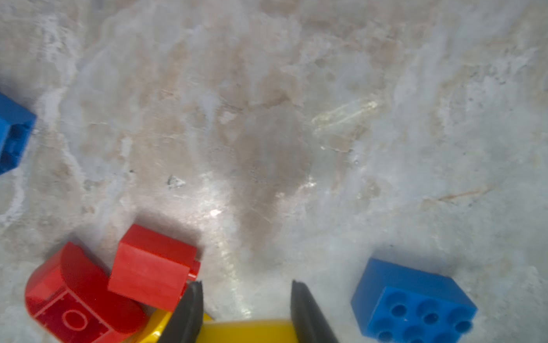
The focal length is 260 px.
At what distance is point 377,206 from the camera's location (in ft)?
0.471

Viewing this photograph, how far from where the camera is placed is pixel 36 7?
0.101 m

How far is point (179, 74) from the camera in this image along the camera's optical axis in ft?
0.376

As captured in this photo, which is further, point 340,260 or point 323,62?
point 340,260

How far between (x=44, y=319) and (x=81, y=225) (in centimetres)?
4.8

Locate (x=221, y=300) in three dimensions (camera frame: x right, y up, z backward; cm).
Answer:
(-3.3, -7.2, -16.3)

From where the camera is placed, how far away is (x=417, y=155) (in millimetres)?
134

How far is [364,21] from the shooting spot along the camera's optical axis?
4.36 inches

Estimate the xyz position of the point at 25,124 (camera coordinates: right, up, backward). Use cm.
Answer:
(-12.2, 2.2, -11.7)

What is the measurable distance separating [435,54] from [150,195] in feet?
0.488

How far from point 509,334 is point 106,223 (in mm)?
243

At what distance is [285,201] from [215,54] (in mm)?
76

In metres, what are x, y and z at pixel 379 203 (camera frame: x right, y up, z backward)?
(0.053, -0.015, -0.143)

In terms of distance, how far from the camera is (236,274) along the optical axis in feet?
0.513

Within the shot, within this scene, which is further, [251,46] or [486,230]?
[486,230]

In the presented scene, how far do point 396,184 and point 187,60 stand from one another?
116mm

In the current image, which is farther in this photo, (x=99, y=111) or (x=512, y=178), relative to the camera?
(x=512, y=178)

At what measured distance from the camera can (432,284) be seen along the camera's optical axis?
150 millimetres

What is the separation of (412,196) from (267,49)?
0.327 ft

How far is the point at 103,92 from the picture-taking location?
0.116 metres

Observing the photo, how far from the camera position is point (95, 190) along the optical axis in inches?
5.27
